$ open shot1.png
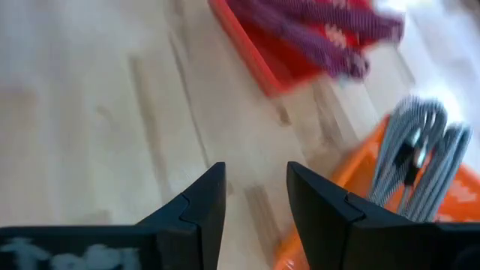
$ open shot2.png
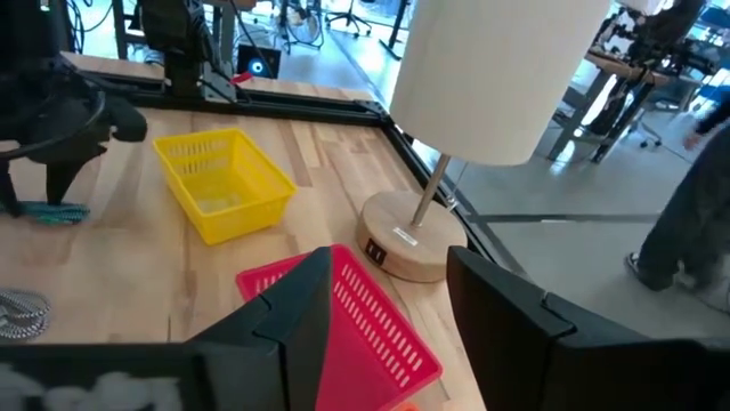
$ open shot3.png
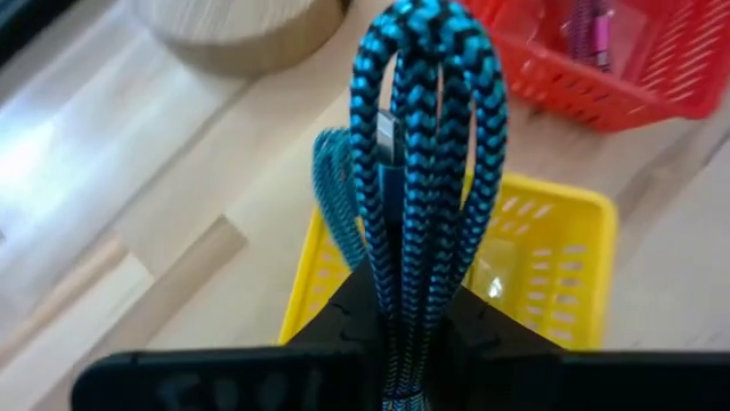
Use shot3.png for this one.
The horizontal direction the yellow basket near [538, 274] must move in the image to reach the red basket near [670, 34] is right.
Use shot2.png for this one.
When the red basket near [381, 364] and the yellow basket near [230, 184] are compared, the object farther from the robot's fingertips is the yellow basket.
